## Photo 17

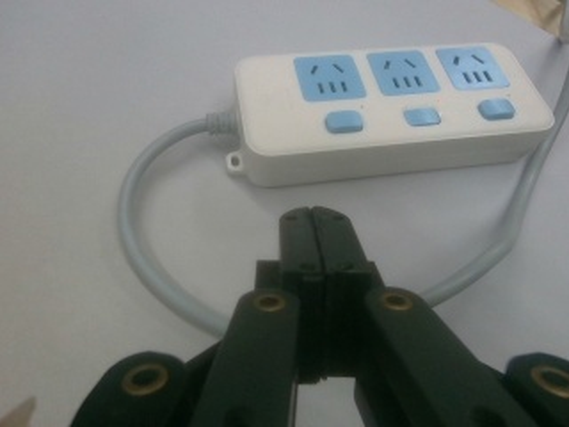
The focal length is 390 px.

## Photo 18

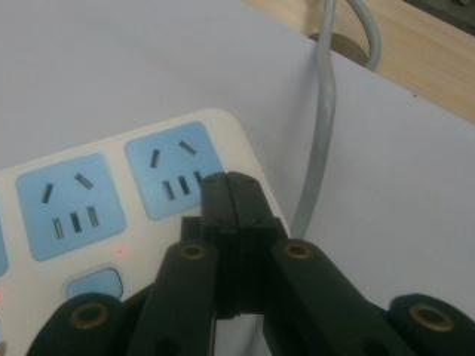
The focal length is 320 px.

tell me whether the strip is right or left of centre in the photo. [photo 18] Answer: left
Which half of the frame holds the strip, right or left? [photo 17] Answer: right
